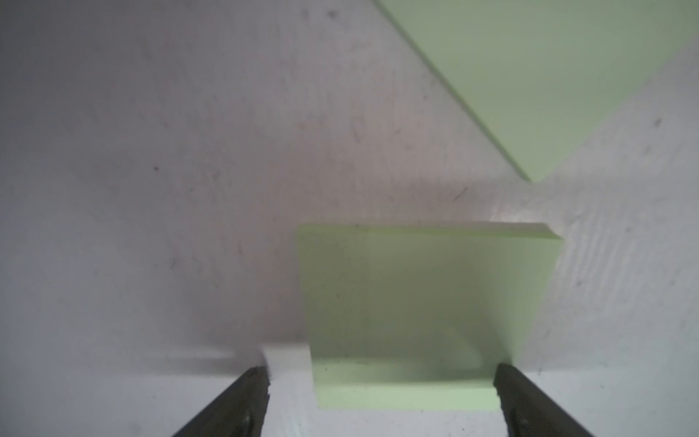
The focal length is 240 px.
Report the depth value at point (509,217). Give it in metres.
0.070m.
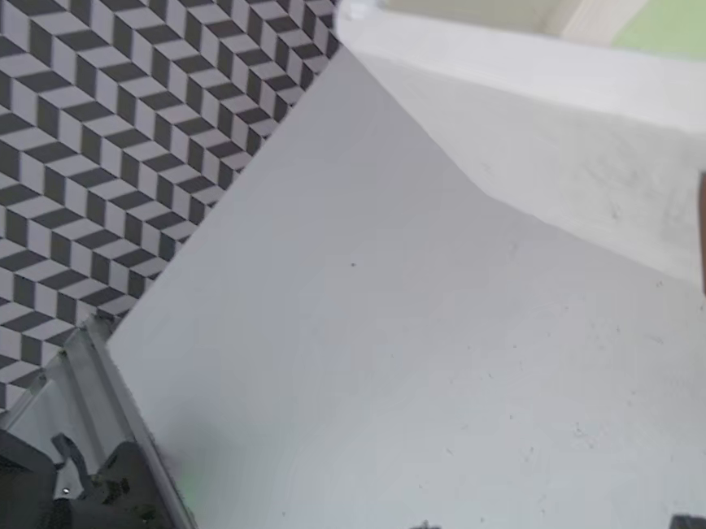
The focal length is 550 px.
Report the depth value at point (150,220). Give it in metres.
0.695m.
